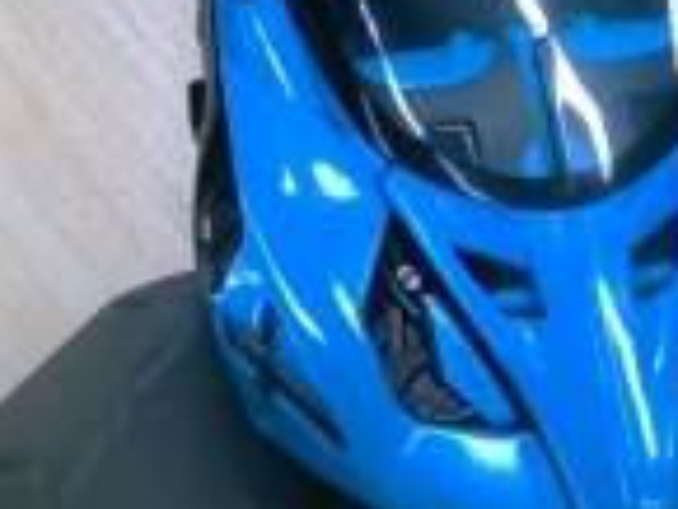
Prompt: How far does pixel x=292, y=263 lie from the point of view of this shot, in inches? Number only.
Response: 3.5

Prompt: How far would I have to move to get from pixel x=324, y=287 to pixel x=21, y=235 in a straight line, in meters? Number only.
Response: 0.052

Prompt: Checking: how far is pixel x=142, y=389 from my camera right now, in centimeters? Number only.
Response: 7.4

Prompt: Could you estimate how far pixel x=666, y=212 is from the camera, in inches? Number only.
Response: 3.4

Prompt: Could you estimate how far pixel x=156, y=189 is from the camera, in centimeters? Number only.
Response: 12.6

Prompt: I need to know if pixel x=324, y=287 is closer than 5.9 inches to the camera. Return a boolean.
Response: True

